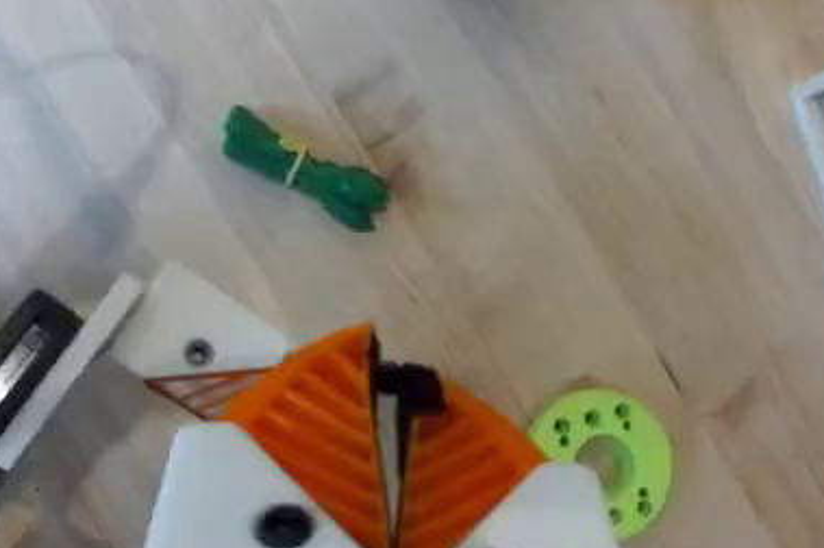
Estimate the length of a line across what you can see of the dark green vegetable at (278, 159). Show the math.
Physical size ≈ 9.7 cm
Opposite edges: (223, 131), (380, 210)
Size in pixels = √((380 - 223)² + (210 - 131)²) = 176 px
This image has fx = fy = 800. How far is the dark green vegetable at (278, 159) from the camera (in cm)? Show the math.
Distance = focal length × physical size / size in pixels = 800 × 9.7 / 176 = 44.1 cm
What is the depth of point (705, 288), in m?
0.499
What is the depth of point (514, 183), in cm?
48.3
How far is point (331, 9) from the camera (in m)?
0.472
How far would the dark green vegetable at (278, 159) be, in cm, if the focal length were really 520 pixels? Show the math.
Distance = focal length × physical size / size in pixels = 520 × 9.7 / 176 = 28.7 cm
